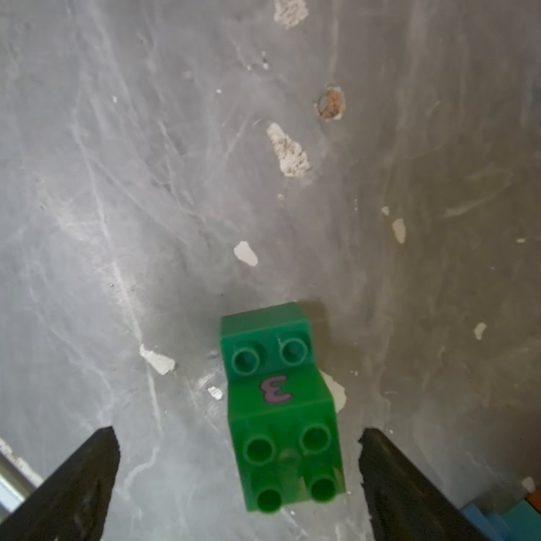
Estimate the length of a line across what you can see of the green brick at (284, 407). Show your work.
True span ≈ 3.2 cm
Edges: (227, 419), (333, 397)
Apparent span = √((333 − 227)² + (419 − 397)²) = 108 px
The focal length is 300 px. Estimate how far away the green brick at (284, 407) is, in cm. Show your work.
Distance from the camera = focal length × true span / apparent span = 300 × 3.2 / 108 = 8.9 cm
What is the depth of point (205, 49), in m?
0.103
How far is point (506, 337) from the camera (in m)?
0.128
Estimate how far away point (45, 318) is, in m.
0.119
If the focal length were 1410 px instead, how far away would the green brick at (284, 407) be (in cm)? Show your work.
Distance from the camera = focal length × true span / apparent span = 1410 × 3.2 / 108 = 41.8 cm
